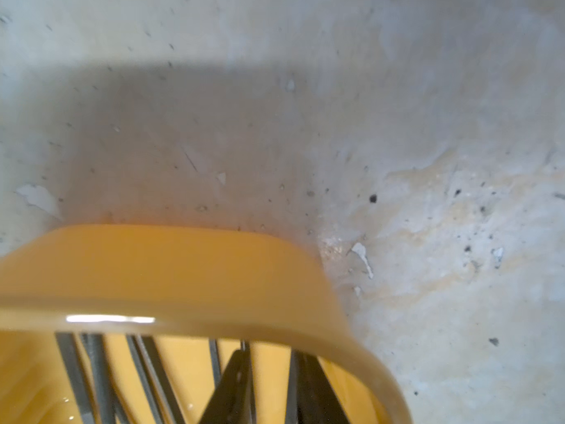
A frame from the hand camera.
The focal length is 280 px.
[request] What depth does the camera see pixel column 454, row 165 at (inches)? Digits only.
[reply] 4.8
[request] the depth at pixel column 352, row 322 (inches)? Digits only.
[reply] 5.9
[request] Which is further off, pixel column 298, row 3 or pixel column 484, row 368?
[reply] pixel column 484, row 368
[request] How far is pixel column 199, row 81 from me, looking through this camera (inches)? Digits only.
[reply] 4.0
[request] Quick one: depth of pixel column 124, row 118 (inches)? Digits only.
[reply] 4.1
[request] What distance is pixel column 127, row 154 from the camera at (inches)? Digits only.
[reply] 4.3
